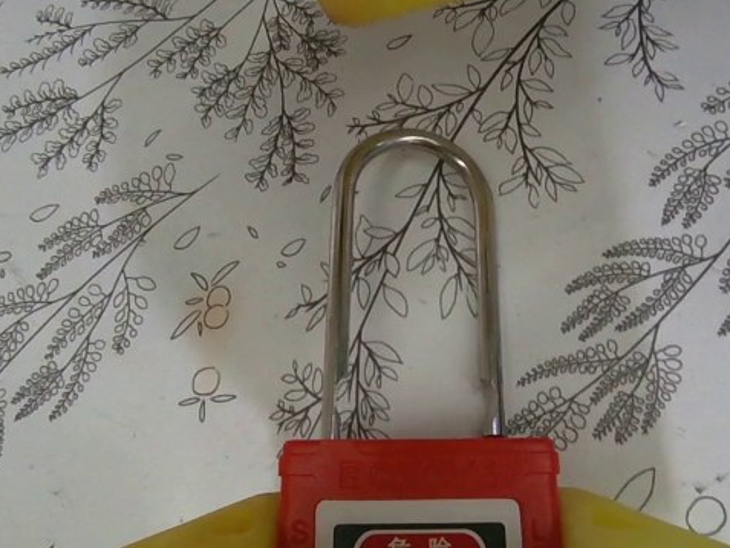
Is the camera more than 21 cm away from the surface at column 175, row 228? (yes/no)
no
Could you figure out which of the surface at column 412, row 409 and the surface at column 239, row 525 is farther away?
the surface at column 412, row 409
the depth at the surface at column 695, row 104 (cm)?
~10.9 cm
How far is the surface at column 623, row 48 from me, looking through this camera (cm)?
~11.6 cm
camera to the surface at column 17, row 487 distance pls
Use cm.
~11.9 cm
